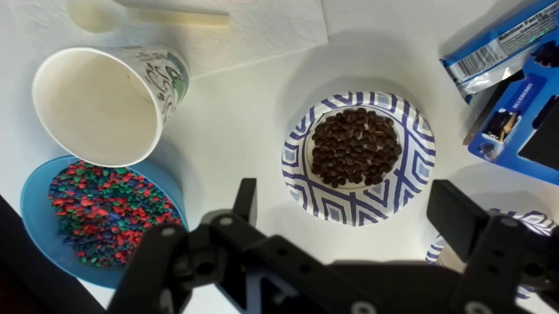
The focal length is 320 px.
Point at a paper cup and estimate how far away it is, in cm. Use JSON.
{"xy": [109, 92], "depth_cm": 26.6}
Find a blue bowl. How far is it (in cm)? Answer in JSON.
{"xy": [37, 210], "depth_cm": 34.2}
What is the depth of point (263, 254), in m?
0.090
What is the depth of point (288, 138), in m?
0.304
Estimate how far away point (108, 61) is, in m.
0.259
